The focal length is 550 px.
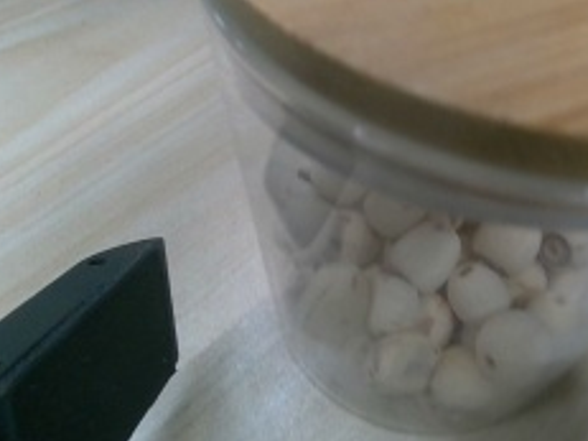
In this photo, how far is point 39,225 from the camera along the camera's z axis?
11.6cm

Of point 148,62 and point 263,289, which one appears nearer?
point 263,289

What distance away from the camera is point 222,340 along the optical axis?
0.101m

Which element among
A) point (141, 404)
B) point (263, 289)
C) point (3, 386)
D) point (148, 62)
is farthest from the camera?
point (148, 62)

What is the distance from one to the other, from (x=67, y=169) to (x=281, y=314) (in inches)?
2.30

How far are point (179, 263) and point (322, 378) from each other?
0.120 ft

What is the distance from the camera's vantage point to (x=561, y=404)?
8.9 centimetres

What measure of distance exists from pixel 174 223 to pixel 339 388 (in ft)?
0.158

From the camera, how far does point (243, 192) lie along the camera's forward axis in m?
0.118

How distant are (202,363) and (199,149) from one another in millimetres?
48

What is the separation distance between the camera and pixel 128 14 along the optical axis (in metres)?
0.149

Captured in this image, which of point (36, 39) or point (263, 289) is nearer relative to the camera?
point (263, 289)

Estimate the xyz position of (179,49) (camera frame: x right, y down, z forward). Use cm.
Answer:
(-2.7, -4.2, 14.1)

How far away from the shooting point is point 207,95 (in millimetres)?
133

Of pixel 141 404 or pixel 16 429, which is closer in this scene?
pixel 16 429

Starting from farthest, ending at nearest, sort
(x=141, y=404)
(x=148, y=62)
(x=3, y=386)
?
1. (x=148, y=62)
2. (x=141, y=404)
3. (x=3, y=386)

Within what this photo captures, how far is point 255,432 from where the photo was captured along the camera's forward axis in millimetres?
92

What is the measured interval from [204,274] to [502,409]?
0.059 m

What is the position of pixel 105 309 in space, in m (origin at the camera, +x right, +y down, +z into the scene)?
(-0.021, 0.010, 0.066)

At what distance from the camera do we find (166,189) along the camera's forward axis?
0.119 metres

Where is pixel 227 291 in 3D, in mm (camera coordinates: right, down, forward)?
(-12, 13, 106)

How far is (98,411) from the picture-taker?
6.5cm
